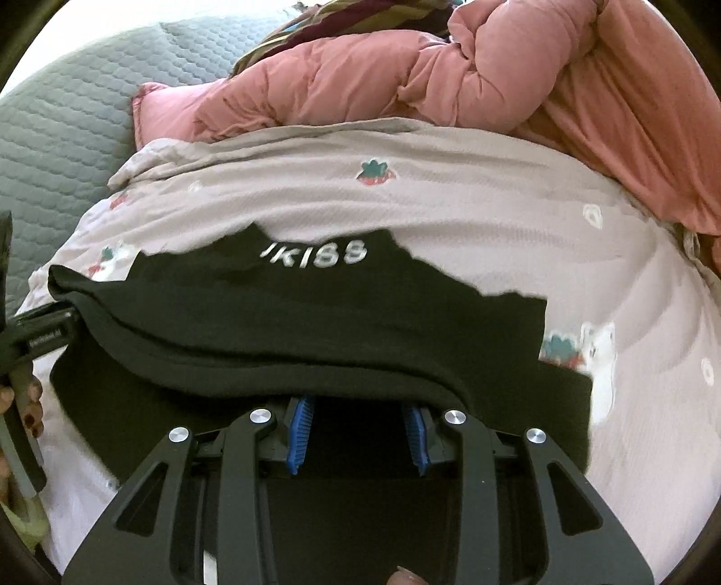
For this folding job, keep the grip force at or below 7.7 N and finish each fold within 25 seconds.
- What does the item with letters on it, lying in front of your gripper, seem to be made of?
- It seems to be made of soft fabric.
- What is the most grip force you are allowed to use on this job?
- The most grip force I may use is 7.7 N.
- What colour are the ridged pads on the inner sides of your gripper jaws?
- Bright blue
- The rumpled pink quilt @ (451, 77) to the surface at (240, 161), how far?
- ~369mm
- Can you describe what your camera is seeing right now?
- A dark garment with white lettering is laid out on a pale, strawberry-patterned cover, with rumpled bedding behind it and my gripper jaws in front.
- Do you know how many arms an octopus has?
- An octopus has eight arms.
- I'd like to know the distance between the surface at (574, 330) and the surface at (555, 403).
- ~88mm
